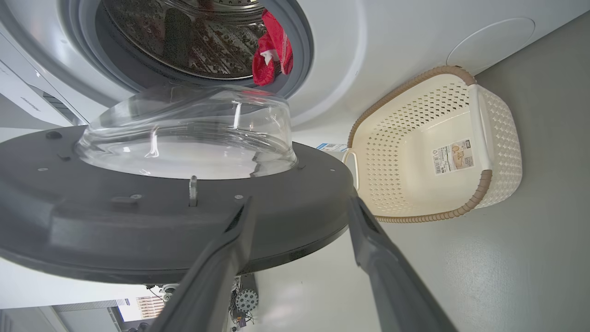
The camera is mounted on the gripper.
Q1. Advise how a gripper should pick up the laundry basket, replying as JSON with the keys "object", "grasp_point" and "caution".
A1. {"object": "laundry basket", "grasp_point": "the brown rim", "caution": "grip firmly but gently and lift slowly so it does not tip"}

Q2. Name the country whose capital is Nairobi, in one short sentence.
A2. Nairobi is the capital of Kenya.

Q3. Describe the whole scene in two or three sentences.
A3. The view is turned sideways and shows a white front-loading washing machine with its round door open and a red item at the drum opening. A cream basket with a brown rim sits on the grey floor nearby. Two dark gripper fingers reach in from the edge of the photo.

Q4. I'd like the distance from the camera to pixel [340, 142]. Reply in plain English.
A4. The camera is separated from pixel [340, 142] by 68.3 cm.

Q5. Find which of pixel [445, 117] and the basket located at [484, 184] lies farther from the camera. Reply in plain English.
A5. Of pixel [445, 117] and the basket located at [484, 184], the one farther from the camera is pixel [445, 117].

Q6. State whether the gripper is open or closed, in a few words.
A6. The gripper is open.

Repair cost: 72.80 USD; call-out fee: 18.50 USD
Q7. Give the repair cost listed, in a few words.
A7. 72.80 USD

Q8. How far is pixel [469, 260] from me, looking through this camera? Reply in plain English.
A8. The z-distance from the camera to pixel [469, 260] is 42.3 cm.

